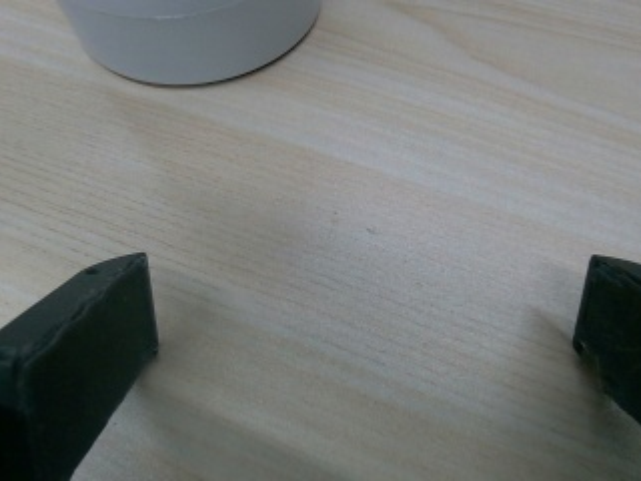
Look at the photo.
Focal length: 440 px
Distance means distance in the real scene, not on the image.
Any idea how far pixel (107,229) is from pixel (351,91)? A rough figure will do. approximately 3 inches
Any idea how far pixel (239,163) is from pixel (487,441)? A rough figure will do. approximately 4 inches
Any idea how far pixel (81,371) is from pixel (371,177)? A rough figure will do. approximately 3 inches
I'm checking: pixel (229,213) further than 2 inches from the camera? yes
